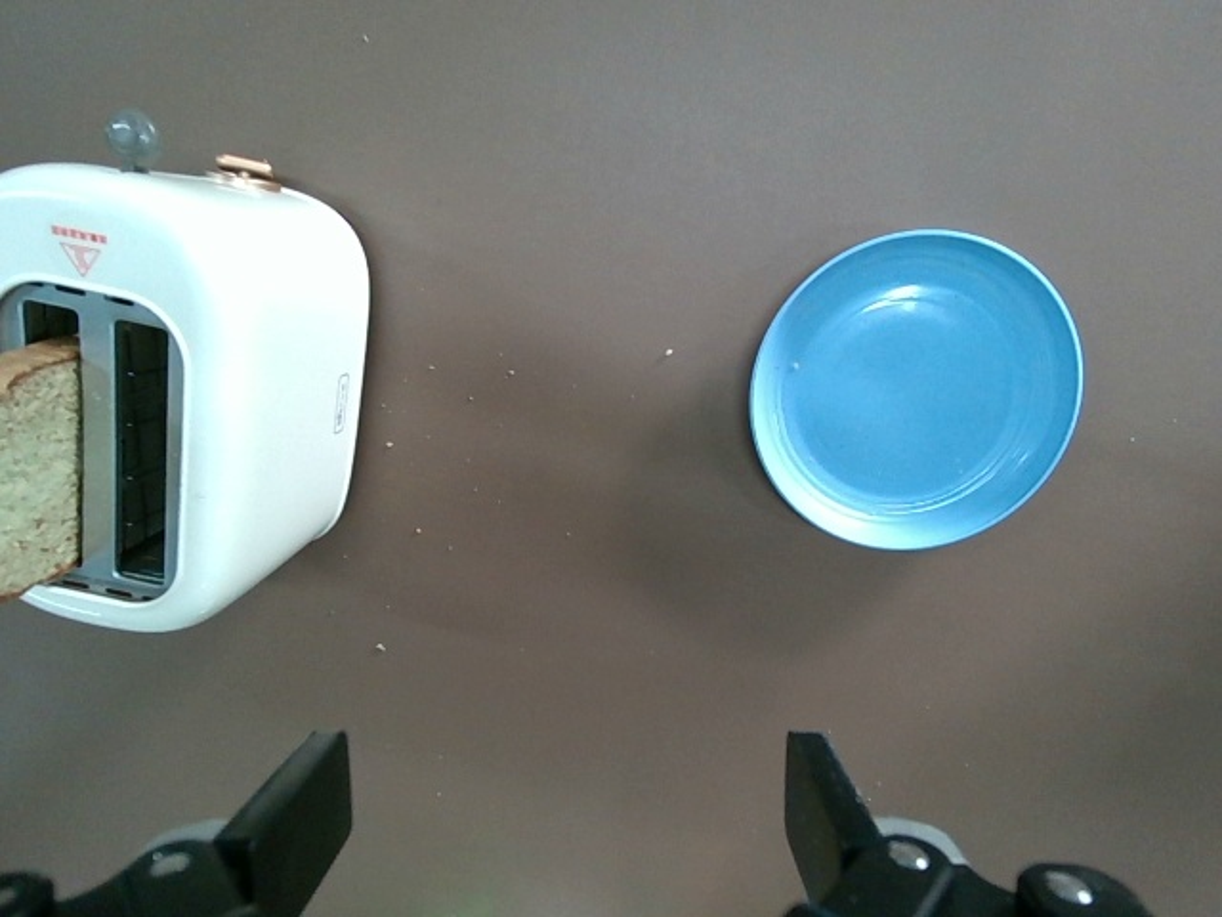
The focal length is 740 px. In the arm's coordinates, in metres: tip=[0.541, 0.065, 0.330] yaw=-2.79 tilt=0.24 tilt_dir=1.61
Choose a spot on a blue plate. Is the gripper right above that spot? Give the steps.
Blue plate: at (919, 377)
Spot straight below the gripper: (639, 399)
Gap right in the image ≈ 0.178 m
Gap up in the image ≈ 0.015 m
Image right, in the arm's axes = (cos(yaw), sin(yaw)) = (cos(-2.79), sin(-2.79)) = (-0.939, -0.344)
Image up, in the arm's axes = (-sin(yaw), cos(yaw)) = (0.344, -0.939)
Move = gap right × image right + gap up × image up = 0.178 × (-0.939, -0.344) + 0.015 × (0.344, -0.939) = (-0.162, -0.075) m
Goal = tip + move = (0.541, 0.065) + (-0.162, -0.075) = (0.379, -0.010) m
Length of the move = √((-0.162)² + (-0.075)²) = 0.179 m
Lined up (within 0.02 m)? 0.179 ≥ 0.02, so no
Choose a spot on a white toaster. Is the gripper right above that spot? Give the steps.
White toaster: at (210, 291)
Spot straight below the gripper: (639, 399)
Gap right in the image ≈ -0.178 m
Gap up in the image ≈ 0.087 m
Image right, in the arm's axes = (cos(yaw), sin(yaw)) = (cos(-2.79), sin(-2.79)) = (-0.939, -0.344)
Image up, in the arm's axes = (-sin(yaw), cos(yaw)) = (0.344, -0.939)
Move = gap right × image right + gap up × image up = -0.178 × (-0.939, -0.344) + 0.087 × (0.344, -0.939) = (0.197, -0.020) m
Goal = tip + move = (0.541, 0.065) + (0.197, -0.020) = (0.738, 0.045) m
Length of the move = √(0.197² + (-0.020)²) = 0.198 m
Lined up (within 0.02 m)? 0.198 ≥ 0.02, so no
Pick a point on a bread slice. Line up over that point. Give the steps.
Bread slice: at (41, 373)
Spot straight below the gripper: (639, 399)
Gap right in the image ≈ -0.248 m
Gap up in the image ≈ 0.055 m
Image right, in the arm's axes = (cos(yaw), sin(yaw)) = (cos(-2.79), sin(-2.79)) = (-0.939, -0.344)
Image up, in the arm's axes = (-sin(yaw), cos(yaw)) = (0.344, -0.939)
Move = gap right × image right + gap up × image up = -0.248 × (-0.939, -0.344) + 0.055 × (0.344, -0.939) = (0.252, 0.034) m
Goal = tip + move = (0.541, 0.065) + (0.252, 0.034) = (0.793, 0.099) m
Length of the move = √(0.252² + 0.034²) = 0.254 m
Already lined up (within 0.02 m)? 0.254 ≥ 0.02, so no
